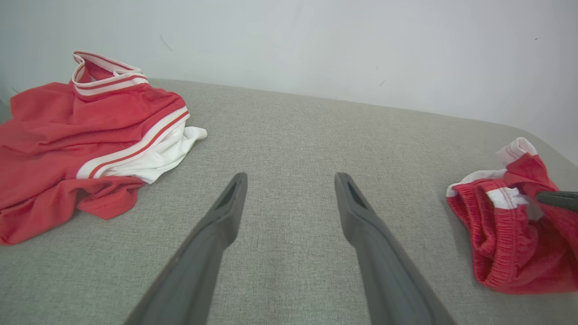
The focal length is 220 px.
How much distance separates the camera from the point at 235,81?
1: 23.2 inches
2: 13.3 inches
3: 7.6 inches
1: 23.2 inches
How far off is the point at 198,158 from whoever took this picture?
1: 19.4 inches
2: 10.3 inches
2: 10.3 inches
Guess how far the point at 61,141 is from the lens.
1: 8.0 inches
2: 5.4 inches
1: 8.0 inches
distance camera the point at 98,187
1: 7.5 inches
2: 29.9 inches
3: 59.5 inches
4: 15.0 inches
1: 7.5 inches
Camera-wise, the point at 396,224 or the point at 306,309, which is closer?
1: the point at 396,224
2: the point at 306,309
2: the point at 306,309
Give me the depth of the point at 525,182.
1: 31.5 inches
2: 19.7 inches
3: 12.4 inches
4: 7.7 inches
4: 7.7 inches
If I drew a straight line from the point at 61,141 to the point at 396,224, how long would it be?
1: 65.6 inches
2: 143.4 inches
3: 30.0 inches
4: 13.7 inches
4: 13.7 inches
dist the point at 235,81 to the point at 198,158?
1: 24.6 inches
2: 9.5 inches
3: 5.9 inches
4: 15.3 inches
4: 15.3 inches
